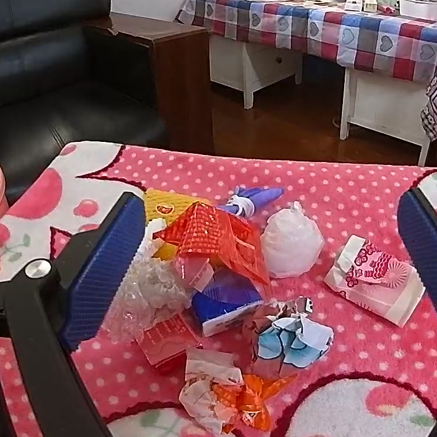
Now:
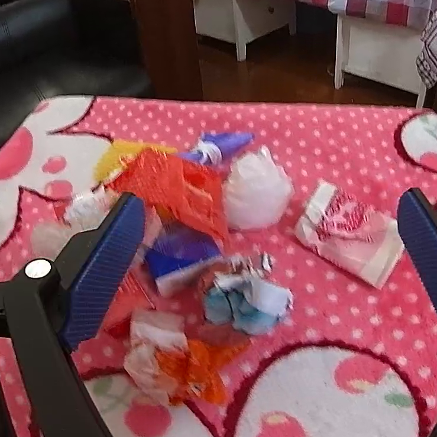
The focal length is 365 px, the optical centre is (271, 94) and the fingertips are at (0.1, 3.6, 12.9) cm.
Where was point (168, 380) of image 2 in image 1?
[224, 410]
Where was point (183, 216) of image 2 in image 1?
[236, 266]
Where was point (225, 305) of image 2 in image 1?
[277, 343]
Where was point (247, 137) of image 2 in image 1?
[277, 192]
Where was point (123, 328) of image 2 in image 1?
[173, 365]
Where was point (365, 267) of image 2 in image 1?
[390, 309]
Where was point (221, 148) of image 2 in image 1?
[254, 201]
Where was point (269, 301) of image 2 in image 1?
[315, 339]
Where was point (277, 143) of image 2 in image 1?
[303, 198]
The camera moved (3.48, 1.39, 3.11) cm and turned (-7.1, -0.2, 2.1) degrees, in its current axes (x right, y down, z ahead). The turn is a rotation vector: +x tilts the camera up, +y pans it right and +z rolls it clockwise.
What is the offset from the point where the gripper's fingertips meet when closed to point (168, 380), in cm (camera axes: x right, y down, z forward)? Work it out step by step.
In image 1: (224, 410)
Lens distortion: too large to triangulate
Estimated depth ≈ 14.6 cm
Right of the camera ≈ -5.6 cm
Down from the camera ≈ 15.5 cm
From the fingertips = (right, down, depth) − fingertips = (-5.6, 15.5, 14.6) − (0.1, 3.6, 12.9) = (-5.7, 11.9, 1.7) cm
Between the fingers? no
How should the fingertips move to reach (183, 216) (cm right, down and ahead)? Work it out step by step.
In image 1: (236, 266)
Lens distortion: large, but it has little effect on this depth
With the camera's turn undone = (236, 266) rotated by (7.1, 0.2, -2.1) degrees = (244, 215)
Parallax in x = 244 − 183 = 61 px
Pixels from centre = 244 − 271 = -27 px
Depth = (focal length × move right − pixels from centre × move ahead) ÷ parallax = (365 × 3.48 − (-27) × 3.11) ÷ 61 = (1270.2 − (-83.97)) ÷ 61 = 1354.17 ÷ 61 = 22.2 cm
Right of the camera ≈ -5.6 cm
Down from the camera ≈ 7.8 cm
From the fingertips = (right, down, depth) − fingertips = (-5.6, 7.8, 22.2) − (0.1, 3.6, 12.9) = (-5.7, 4.2, 9.3) cm
Between the fingers? no
